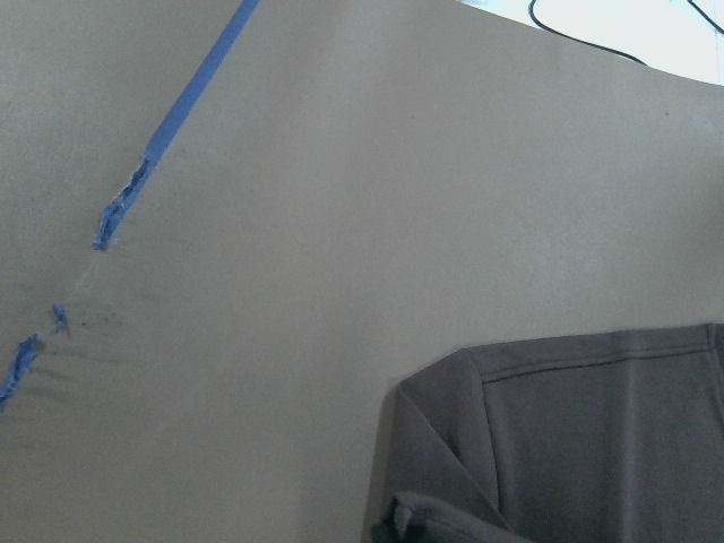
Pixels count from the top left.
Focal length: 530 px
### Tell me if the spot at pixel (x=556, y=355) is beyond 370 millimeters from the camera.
no

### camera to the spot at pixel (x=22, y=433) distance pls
The spot at pixel (x=22, y=433) sits about 205 millimeters away.

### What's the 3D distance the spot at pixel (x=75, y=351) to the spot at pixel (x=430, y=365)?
My estimate is 154 millimeters.

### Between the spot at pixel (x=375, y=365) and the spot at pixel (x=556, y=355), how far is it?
89 millimeters

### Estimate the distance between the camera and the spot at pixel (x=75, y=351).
Approximately 222 millimeters.

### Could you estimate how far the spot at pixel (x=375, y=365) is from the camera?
The depth is 239 millimeters.

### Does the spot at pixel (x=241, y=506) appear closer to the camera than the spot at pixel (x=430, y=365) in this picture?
yes

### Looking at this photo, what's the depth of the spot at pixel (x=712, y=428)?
Maybe 249 millimeters.

